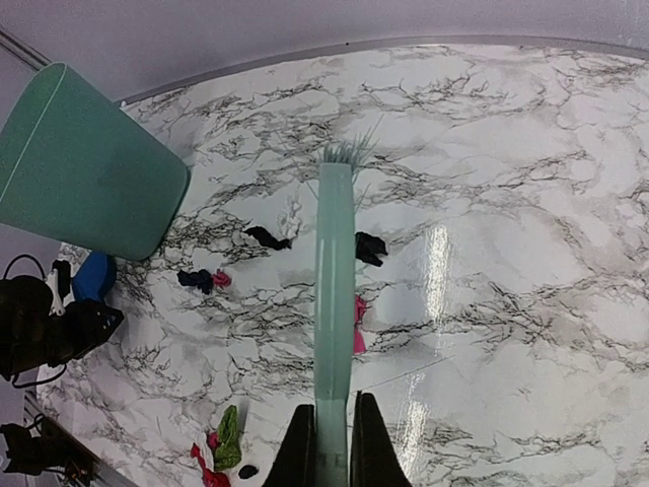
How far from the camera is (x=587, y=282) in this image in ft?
0.925

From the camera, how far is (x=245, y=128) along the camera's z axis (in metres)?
0.506

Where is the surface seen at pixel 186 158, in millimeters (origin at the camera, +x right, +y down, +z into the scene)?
(-213, -134, 537)

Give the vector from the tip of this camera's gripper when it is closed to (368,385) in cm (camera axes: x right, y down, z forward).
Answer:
(5.3, 9.6, 24.3)

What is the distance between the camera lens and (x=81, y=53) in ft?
1.819

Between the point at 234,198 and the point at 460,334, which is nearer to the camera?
the point at 460,334

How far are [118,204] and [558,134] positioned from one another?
1.810 feet

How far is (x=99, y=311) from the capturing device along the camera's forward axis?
16.87 inches

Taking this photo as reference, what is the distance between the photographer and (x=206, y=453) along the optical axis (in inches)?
13.60

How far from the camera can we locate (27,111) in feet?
1.217

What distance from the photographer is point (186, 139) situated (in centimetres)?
55.4

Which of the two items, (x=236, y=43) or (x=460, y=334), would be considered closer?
(x=460, y=334)

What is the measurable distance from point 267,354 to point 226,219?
190 millimetres

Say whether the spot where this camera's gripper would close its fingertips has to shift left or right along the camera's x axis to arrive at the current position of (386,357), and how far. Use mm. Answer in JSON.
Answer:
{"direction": "right", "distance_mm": 71}

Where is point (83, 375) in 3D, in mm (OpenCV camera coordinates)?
(-416, 242, 499)

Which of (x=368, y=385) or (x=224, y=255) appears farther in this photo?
(x=224, y=255)

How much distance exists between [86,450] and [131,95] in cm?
75.6

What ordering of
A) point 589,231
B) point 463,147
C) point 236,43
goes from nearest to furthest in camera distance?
point 589,231 → point 463,147 → point 236,43

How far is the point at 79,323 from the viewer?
0.383 m

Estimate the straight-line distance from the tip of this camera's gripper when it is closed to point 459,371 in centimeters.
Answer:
26.8

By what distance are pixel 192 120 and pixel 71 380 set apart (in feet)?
1.757

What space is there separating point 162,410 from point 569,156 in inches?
24.13

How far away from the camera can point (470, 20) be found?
1.307 ft

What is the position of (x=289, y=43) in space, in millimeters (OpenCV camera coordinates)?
(-44, -330, 521)

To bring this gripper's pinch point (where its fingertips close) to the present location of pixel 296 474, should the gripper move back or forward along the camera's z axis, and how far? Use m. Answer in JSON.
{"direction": "back", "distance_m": 0.032}

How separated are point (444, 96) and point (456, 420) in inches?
14.81

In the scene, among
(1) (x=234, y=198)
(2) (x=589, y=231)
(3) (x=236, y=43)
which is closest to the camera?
(2) (x=589, y=231)
